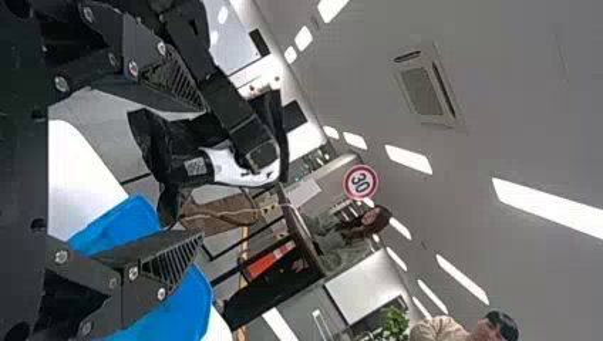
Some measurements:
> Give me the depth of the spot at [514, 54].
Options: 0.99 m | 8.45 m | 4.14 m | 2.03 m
2.03 m
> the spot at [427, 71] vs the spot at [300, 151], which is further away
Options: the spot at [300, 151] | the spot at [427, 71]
the spot at [300, 151]
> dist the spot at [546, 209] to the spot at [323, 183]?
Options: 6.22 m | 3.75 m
3.75 m
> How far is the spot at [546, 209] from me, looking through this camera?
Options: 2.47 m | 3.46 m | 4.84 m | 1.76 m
2.47 m
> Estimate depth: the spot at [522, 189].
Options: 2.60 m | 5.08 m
2.60 m
